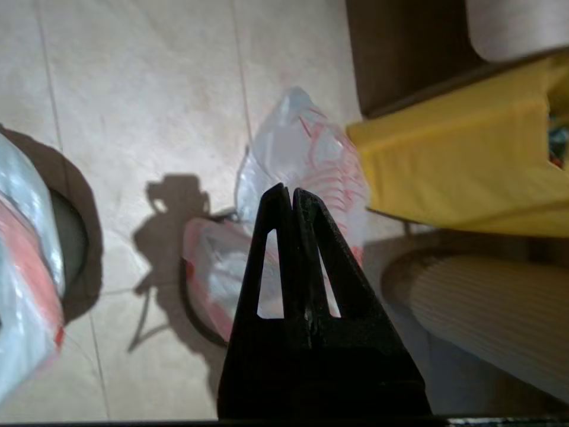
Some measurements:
The range from the camera to pixel (48, 287) is thirty-three centimetres.
The depth of pixel (262, 124) is sixty-six centimetres.
The estimated depth of pixel (499, 274) from the camera is fifty-four centimetres.
Pixel (96, 197) sits sixty centimetres from the camera.
